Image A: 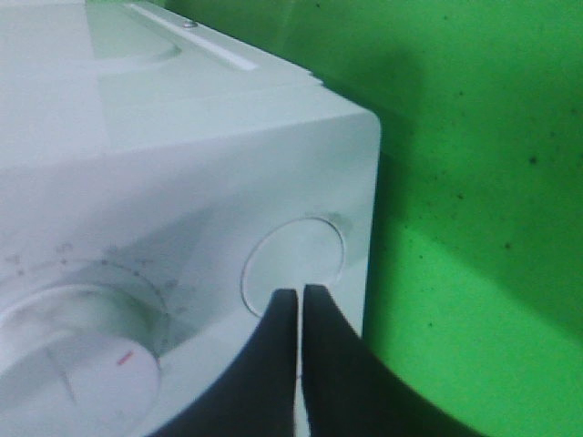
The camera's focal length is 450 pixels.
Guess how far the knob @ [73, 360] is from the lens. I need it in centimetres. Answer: Somewhere near 9.5 cm.
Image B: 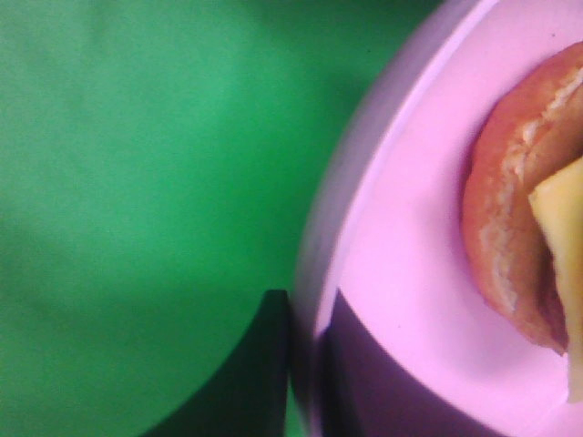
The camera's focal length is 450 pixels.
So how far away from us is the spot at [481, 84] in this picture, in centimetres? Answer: Roughly 12.4 cm.
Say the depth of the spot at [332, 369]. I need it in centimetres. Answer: Roughly 8.3 cm.
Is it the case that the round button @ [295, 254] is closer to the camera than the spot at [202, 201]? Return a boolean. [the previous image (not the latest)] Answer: False
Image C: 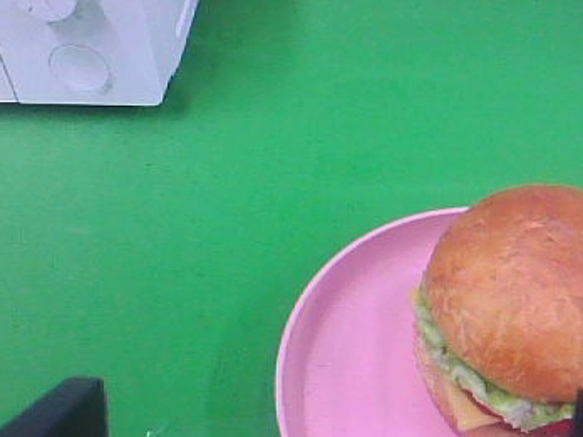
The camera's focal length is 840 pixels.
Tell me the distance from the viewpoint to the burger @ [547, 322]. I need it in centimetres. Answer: Maybe 29.4 cm.
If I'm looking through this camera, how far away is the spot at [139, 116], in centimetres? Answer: It's roughly 54.1 cm from the lens.
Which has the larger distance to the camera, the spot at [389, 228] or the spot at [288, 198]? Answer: I think the spot at [288, 198].
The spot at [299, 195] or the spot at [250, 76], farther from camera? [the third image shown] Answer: I'd go with the spot at [250, 76].
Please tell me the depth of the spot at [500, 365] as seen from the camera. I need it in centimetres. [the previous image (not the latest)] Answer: 16.0 cm or so.
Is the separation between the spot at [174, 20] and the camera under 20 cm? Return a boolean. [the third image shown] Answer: False
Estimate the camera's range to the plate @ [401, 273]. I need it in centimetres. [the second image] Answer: The depth is 13.3 cm.
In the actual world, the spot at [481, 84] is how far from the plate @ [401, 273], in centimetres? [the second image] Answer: I get 5.7 cm.
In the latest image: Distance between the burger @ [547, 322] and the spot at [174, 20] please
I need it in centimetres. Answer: It comes to 34.1 cm.
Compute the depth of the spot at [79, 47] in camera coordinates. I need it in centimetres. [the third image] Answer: Estimated at 50.5 cm.
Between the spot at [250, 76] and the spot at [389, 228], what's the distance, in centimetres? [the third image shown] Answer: About 20.1 cm.
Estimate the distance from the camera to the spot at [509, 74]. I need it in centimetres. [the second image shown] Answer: The depth is 12.7 cm.
